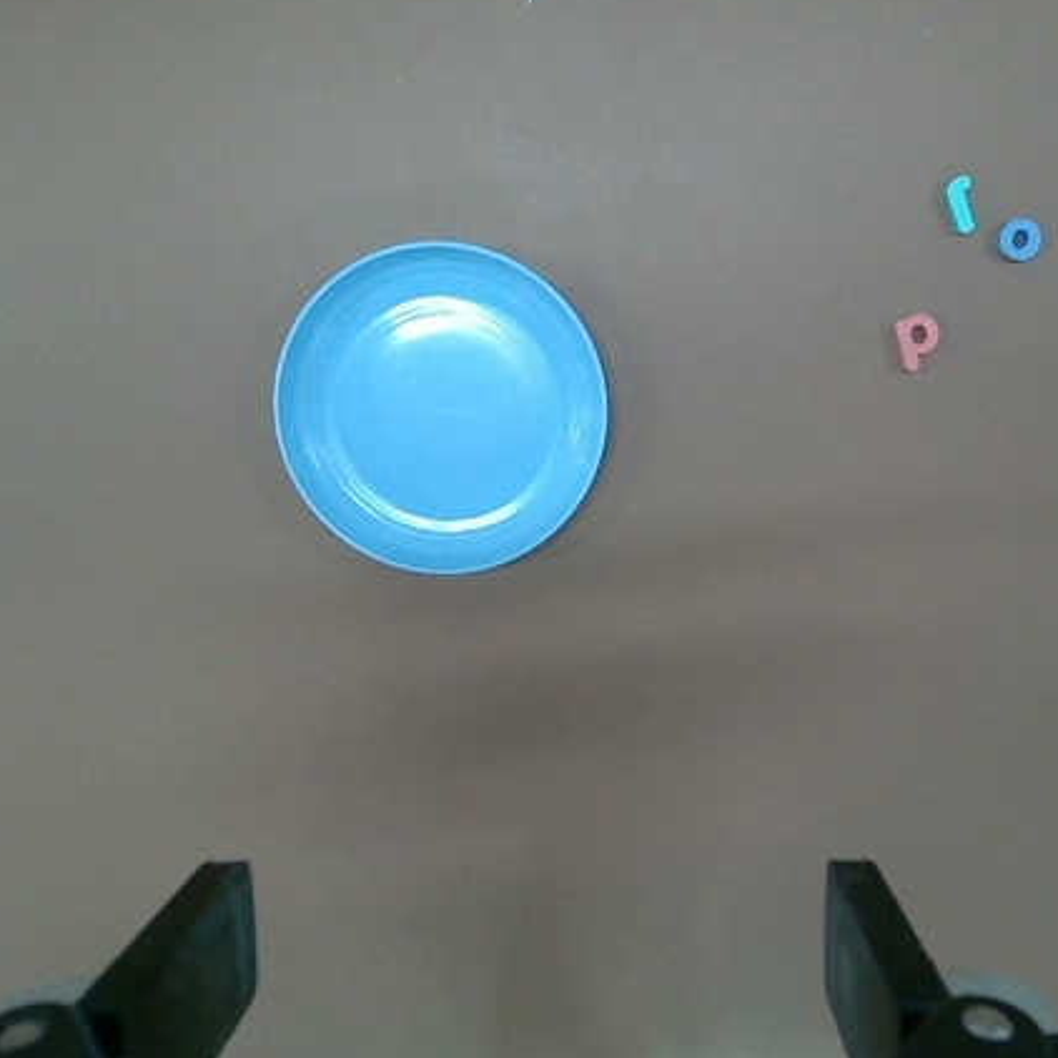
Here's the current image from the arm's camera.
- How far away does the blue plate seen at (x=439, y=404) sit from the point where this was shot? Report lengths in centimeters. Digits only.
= 59.6
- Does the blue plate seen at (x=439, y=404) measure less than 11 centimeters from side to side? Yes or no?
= No.
